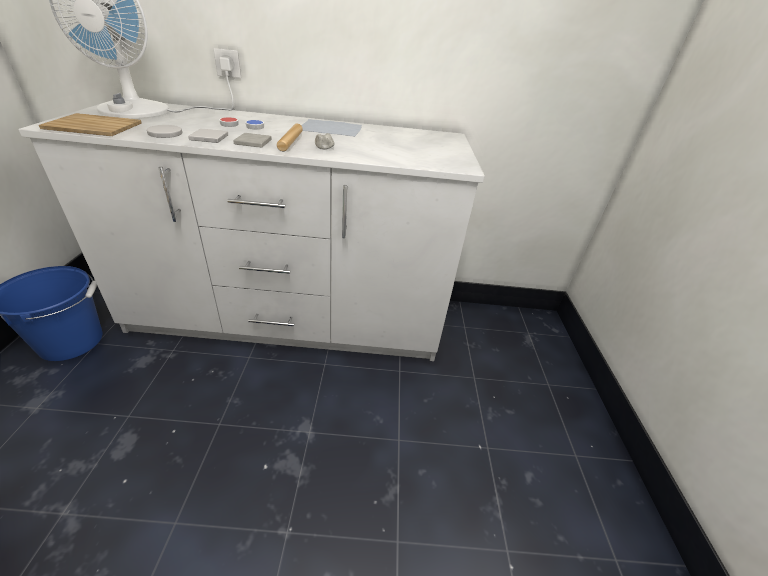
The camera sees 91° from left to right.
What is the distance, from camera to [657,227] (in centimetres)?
126.9

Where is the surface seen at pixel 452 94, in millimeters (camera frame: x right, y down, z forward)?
(246, -695, 1351)

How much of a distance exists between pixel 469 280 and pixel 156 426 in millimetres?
1393

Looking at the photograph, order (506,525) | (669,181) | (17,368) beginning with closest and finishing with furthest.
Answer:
(506,525)
(669,181)
(17,368)

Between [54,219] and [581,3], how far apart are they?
7.051 ft

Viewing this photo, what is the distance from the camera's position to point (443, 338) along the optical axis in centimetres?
167.2

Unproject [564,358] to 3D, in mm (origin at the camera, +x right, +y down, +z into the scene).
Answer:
(786, 307, 1637)

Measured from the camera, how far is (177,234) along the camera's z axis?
122.6 centimetres

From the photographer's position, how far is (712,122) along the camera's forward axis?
1.090 m

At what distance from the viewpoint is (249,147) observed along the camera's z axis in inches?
42.41

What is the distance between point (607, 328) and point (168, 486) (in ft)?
5.291

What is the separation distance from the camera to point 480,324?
5.808ft

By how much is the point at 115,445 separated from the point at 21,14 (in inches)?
57.58

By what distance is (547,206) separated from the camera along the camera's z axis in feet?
5.205

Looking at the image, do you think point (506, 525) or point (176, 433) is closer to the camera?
point (506, 525)

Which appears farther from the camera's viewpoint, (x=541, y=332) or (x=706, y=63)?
(x=541, y=332)

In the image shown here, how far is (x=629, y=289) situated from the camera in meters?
1.381

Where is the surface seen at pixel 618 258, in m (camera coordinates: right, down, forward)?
(0.912, -0.115, 1.462)

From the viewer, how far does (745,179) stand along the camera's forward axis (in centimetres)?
97.3

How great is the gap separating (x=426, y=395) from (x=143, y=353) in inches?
43.52

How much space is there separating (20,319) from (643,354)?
81.94 inches

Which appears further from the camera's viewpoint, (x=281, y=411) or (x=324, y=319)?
(x=324, y=319)

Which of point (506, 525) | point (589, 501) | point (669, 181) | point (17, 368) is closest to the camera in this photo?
point (506, 525)
